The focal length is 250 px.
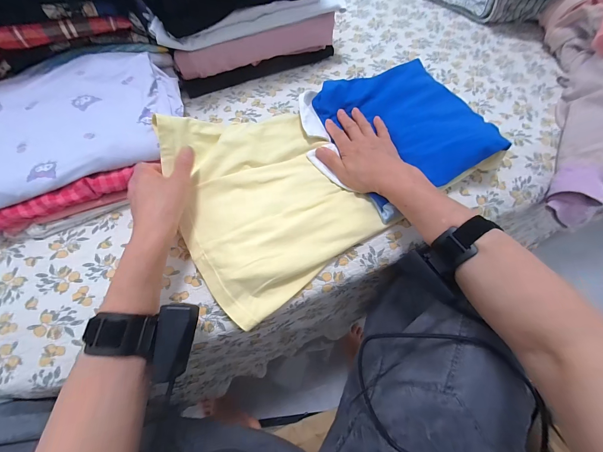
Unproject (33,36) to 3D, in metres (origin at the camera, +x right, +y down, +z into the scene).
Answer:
(-0.366, -0.259, 0.347)

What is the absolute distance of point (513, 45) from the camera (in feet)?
1.706

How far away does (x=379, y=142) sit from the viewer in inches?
14.47

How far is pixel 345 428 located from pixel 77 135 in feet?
1.839

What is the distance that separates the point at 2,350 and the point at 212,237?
25.4 cm

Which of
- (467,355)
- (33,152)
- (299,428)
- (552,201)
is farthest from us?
(299,428)

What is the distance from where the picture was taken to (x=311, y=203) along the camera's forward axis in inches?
13.59

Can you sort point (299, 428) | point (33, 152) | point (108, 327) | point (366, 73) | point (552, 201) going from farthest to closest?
point (366, 73) > point (299, 428) > point (552, 201) > point (33, 152) > point (108, 327)

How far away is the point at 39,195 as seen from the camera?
32.1 centimetres

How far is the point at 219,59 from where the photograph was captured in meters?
0.451

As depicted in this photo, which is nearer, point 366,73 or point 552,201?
point 552,201

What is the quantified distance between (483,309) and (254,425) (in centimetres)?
54.3

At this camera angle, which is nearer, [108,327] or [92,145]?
[108,327]

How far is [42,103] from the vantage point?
0.353 meters

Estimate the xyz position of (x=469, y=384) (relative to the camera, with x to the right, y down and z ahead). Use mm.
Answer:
(193, 182, 293)

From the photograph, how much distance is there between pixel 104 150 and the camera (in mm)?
339

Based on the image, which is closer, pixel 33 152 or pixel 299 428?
pixel 33 152

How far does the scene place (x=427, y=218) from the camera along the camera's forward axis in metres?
0.289

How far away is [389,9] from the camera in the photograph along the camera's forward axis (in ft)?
1.933

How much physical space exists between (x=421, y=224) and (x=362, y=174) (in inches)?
3.85

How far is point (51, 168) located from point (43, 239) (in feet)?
0.318

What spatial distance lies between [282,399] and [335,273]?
1.752 ft

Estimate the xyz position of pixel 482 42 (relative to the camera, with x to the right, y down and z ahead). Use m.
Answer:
(0.374, -0.380, 0.527)
